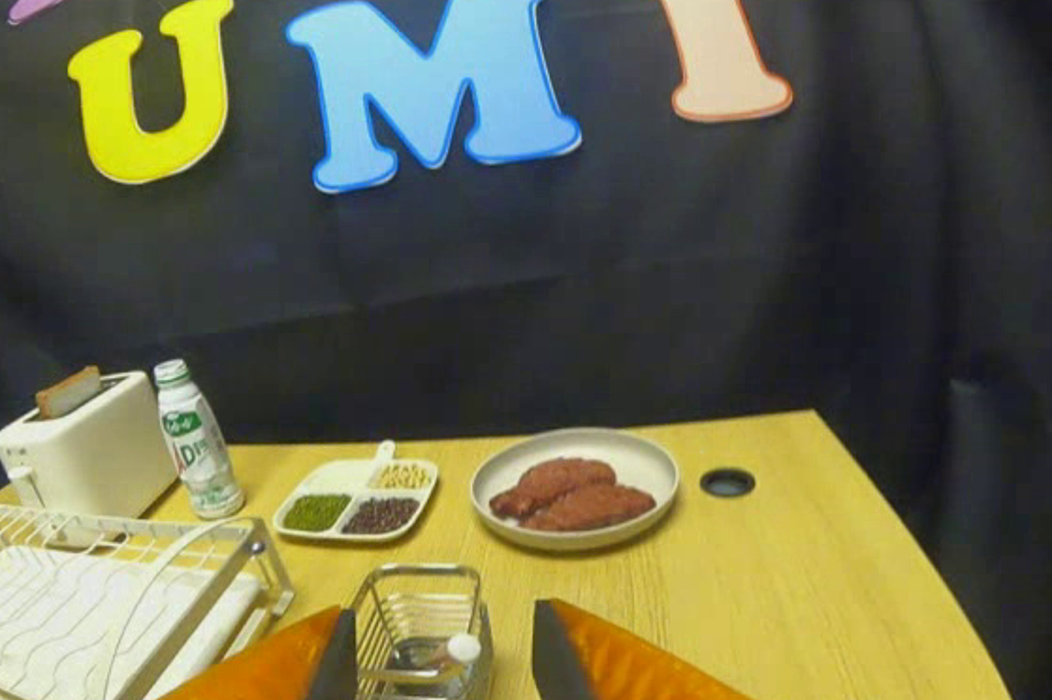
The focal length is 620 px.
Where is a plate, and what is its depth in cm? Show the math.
Position in the image: (642, 463)
Endpoints: (471, 489), (676, 489)
Span in pixels = 676 - 471 = 205 px
Physical span ≈ 20.1 cm
Distance = focal length × physical span / span in pixels = 620 × 20.1 / 205 = 60.8 cm
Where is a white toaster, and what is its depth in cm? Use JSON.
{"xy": [91, 467], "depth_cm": 56.7}
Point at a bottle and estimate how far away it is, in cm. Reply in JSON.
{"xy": [191, 429], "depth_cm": 59.6}
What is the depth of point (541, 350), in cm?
79.7
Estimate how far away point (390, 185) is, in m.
0.75
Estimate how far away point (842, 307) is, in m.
0.71
